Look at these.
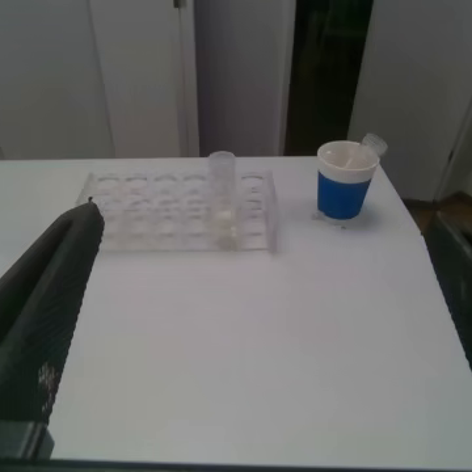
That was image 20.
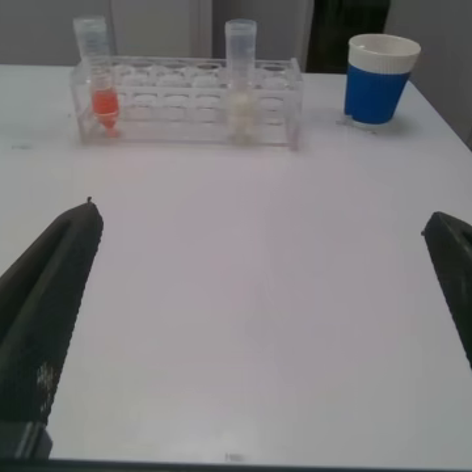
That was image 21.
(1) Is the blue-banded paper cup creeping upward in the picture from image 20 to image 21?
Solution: yes
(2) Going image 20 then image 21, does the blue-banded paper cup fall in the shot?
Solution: no
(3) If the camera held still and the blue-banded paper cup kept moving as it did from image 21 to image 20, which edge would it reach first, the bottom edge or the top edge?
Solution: the bottom edge
